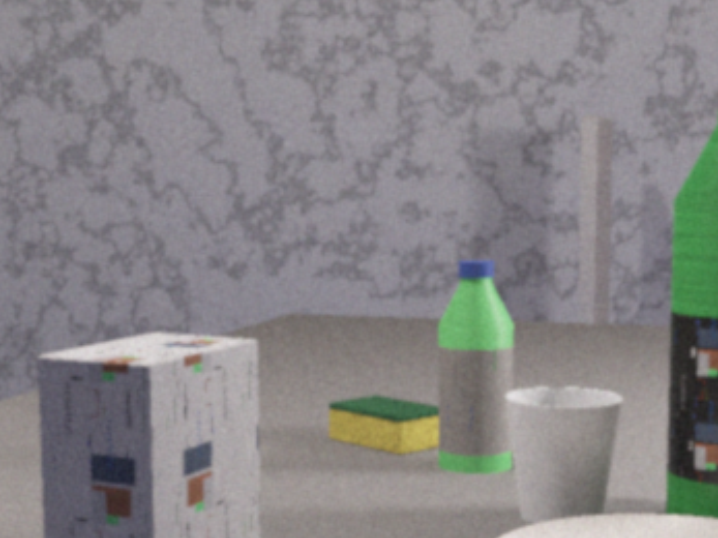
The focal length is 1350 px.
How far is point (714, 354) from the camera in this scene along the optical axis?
0.92 metres

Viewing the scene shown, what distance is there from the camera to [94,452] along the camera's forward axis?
2.025 feet

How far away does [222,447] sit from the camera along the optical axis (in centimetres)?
65.6

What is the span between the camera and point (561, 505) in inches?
37.78

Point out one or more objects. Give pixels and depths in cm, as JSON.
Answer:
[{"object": "sponge", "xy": [385, 425], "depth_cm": 121.2}, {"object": "bottle", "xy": [474, 375], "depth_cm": 112.4}, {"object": "box", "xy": [150, 522], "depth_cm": 60.6}]
